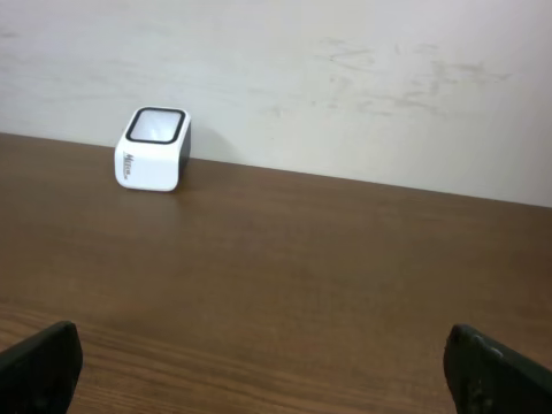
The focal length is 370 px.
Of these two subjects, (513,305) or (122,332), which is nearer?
(122,332)

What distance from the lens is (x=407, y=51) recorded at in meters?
0.549

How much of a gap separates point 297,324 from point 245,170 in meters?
0.345

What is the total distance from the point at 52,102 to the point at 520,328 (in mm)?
751

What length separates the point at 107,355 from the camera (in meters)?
0.284

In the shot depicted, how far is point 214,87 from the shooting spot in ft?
1.962

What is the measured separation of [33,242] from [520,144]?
2.277 feet

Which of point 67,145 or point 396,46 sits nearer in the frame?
point 396,46

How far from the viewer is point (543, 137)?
0.589 metres

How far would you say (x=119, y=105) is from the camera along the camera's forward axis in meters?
0.629

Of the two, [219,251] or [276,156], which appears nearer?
[219,251]

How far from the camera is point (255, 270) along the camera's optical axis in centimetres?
39.8

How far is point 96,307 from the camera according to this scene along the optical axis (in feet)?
1.073

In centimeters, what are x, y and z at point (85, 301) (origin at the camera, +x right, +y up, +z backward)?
(-17.3, -8.6, -33.1)

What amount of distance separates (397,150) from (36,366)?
61.1 centimetres

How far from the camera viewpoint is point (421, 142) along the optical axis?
60.9 cm

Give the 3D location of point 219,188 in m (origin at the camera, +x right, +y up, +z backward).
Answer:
(-0.087, 0.029, -0.566)

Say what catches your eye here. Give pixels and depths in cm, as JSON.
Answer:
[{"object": "white barcode scanner", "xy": [152, 150], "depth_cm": 50.9}, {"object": "pale wall", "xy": [298, 79], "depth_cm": 58.0}, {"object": "dark wooden table", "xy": [358, 276], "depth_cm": 40.7}]
